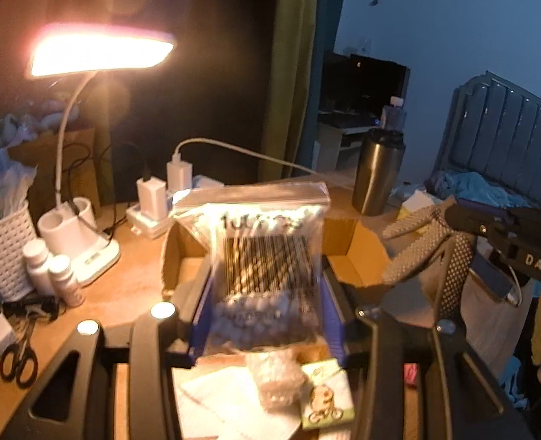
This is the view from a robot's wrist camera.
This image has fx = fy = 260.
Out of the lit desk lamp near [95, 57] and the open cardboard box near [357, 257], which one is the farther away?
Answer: The more distant is the open cardboard box.
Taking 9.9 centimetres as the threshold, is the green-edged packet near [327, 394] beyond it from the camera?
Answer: Yes.
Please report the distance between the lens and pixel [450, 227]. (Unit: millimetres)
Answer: That's 176 millimetres.
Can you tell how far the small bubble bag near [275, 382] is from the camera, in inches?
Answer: That's 7.3 inches.
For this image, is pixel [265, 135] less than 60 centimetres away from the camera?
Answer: No.
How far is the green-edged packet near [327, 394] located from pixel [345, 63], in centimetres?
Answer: roughly 184.8 centimetres
